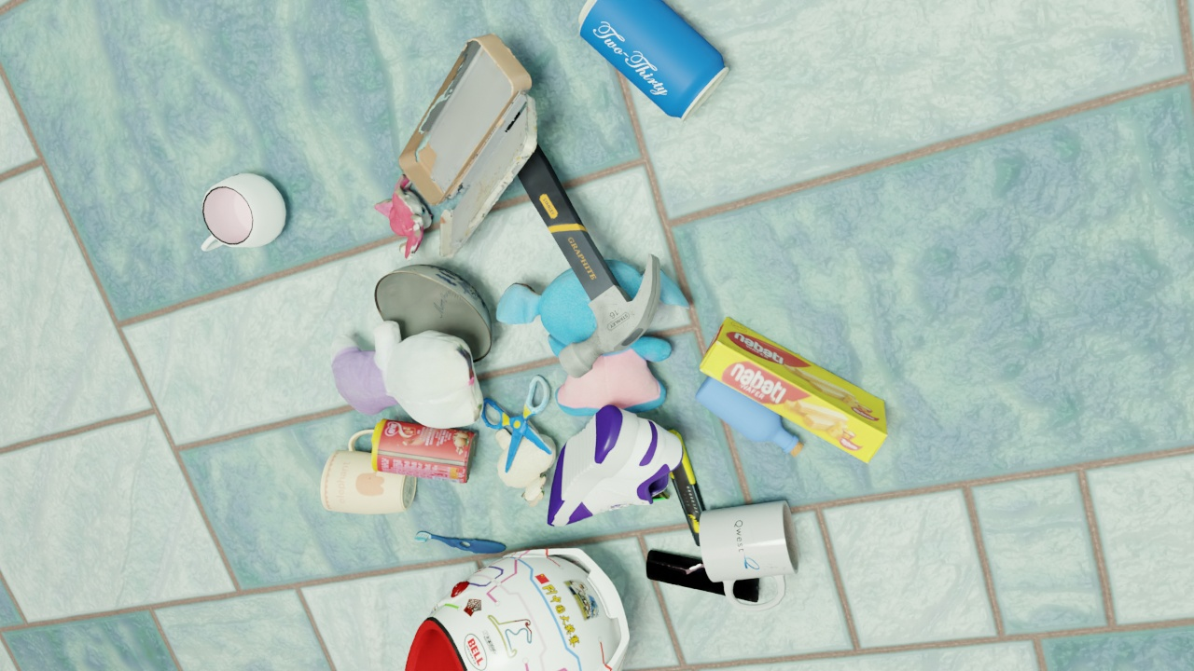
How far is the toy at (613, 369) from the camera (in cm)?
96.7
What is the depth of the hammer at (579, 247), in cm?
91.0
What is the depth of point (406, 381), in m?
0.986
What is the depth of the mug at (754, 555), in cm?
99.4
